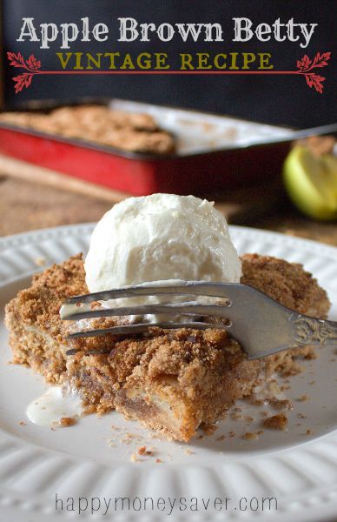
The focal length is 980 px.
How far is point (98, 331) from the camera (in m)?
0.302
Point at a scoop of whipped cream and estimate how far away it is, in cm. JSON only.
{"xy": [161, 244], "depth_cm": 30.6}
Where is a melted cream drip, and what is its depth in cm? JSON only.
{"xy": [54, 407], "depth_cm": 31.1}
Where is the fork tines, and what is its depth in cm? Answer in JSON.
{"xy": [148, 290], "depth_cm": 29.3}
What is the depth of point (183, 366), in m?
0.289
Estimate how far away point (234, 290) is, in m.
0.294
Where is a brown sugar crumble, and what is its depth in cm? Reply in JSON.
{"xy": [156, 356], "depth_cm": 29.4}
